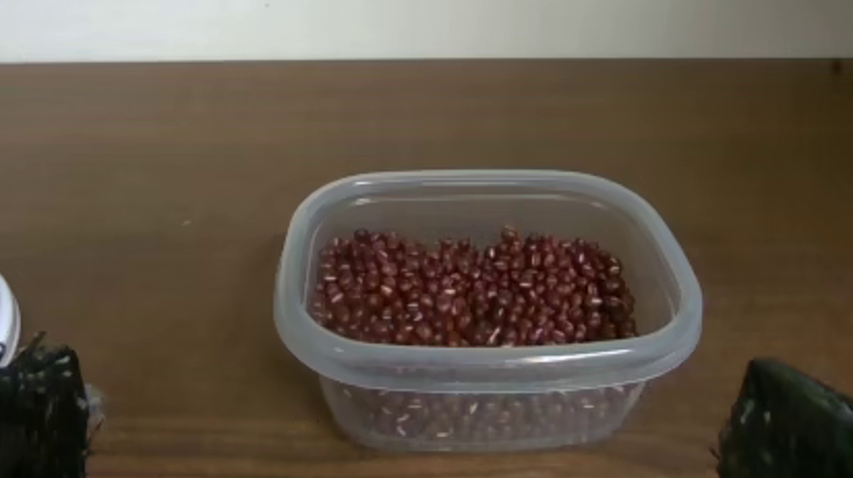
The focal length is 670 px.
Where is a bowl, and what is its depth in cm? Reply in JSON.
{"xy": [543, 396], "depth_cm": 24.4}
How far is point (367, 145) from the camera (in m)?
0.490
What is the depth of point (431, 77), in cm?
59.3
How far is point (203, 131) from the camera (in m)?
0.504
